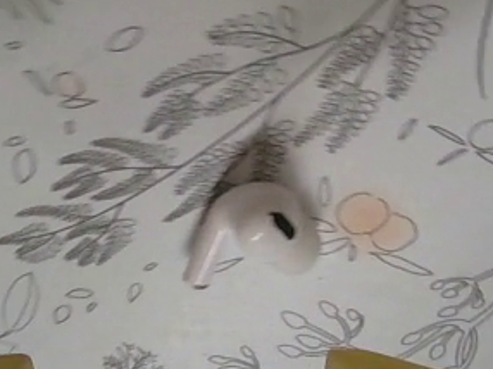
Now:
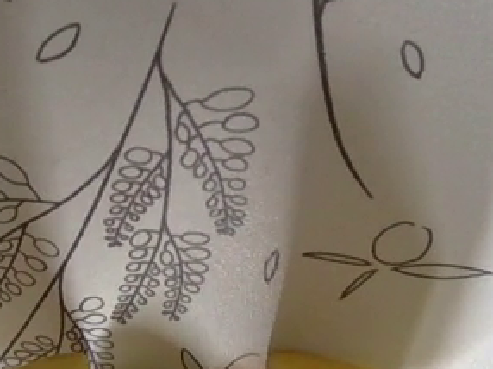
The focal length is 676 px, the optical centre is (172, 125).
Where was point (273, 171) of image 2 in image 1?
[436, 64]
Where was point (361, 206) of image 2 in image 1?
[475, 102]
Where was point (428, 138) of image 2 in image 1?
out of view
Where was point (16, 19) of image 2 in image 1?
out of view
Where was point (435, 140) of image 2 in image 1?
out of view
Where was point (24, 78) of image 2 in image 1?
out of view
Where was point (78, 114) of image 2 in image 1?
out of view
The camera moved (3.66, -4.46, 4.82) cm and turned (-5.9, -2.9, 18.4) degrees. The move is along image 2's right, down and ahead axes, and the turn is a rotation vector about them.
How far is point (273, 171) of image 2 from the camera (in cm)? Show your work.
In image 1: (436, 64)
Lens distortion: small
With the camera's turn undone = (436, 64) rotated by (5.9, 2.9, -18.4) degrees = (436, -98)
Parallax in y = -98 - 171 = -269 px
Pixels from centre = -98 - 125 = -223 px
Depth = (focal length · move down - pixels from centre · move ahead) / parallax = (676 · (-4.46) - (-223) · 4.82) / (-269) = (-3014.96 - (-1074.86)) / (-269) = -1940.1 / (-269) = 7.2 cm
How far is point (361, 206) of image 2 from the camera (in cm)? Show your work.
In image 1: (475, 102)
Lens distortion: small
With the camera's turn undone = (475, 102) rotated by (5.9, 2.9, -18.4) degrees = (487, -73)
Parallax in y = -73 - 206 = -279 px
Pixels from centre = -73 - 125 = -198 px
Depth = (focal length · move down - pixels from centre · move ahead) / parallax = (676 · (-4.46) - (-198) · 4.82) / (-279) = (-3014.96 - (-954.36)) / (-279) = -2060.6 / (-279) = 7.4 cm
